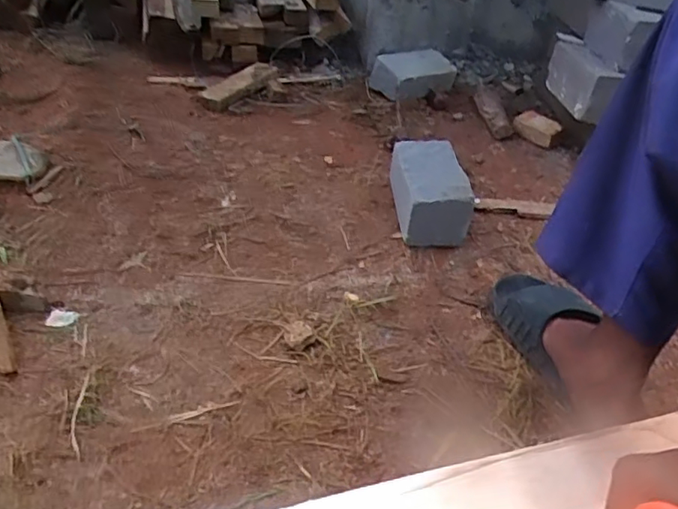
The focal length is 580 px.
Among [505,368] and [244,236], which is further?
[244,236]

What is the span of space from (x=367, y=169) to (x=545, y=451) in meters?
0.775

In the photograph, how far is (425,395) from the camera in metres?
0.726

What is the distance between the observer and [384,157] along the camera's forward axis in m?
1.155

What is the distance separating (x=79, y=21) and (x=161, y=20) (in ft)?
0.712

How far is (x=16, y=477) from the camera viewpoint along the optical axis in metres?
0.619

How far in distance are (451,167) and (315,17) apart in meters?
0.728

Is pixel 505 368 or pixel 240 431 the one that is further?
pixel 505 368

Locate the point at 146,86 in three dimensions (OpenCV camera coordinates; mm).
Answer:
(-424, -370, 1306)

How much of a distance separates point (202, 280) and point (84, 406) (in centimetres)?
24.6

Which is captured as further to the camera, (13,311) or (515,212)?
(515,212)

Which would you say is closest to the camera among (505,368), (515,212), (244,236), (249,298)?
(505,368)

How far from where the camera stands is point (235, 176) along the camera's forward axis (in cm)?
105.0

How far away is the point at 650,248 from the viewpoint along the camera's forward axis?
0.528 metres

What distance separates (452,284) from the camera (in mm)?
899

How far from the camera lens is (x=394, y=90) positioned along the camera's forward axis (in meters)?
1.404

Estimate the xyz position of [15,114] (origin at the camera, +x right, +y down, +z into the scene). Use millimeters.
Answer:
(-640, -277, 1184)

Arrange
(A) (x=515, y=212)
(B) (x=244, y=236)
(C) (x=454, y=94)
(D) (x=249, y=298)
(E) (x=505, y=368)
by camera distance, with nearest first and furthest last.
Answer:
(E) (x=505, y=368) < (D) (x=249, y=298) < (B) (x=244, y=236) < (A) (x=515, y=212) < (C) (x=454, y=94)

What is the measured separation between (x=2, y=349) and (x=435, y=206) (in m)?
0.617

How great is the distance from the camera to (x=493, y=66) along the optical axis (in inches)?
62.15

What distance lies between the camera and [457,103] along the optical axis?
1.425 meters

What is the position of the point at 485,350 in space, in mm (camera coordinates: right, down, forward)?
(201, 132, 786)

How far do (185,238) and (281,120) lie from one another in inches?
17.31
